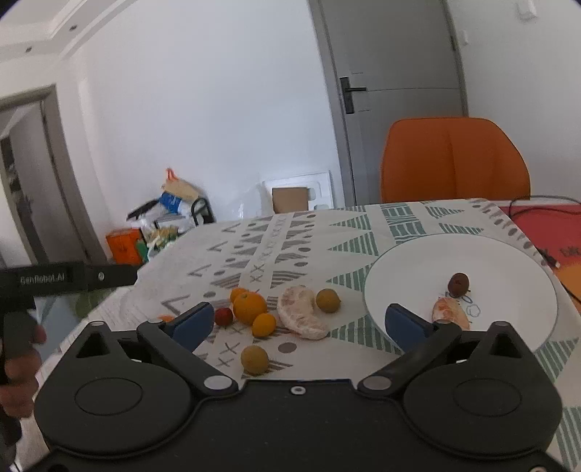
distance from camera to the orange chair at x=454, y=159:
69 cm
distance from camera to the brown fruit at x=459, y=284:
25 cm
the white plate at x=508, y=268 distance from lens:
24 cm
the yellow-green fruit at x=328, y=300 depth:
29 cm
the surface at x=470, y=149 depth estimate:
66 cm
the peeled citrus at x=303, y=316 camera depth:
28 cm
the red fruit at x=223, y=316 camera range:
30 cm
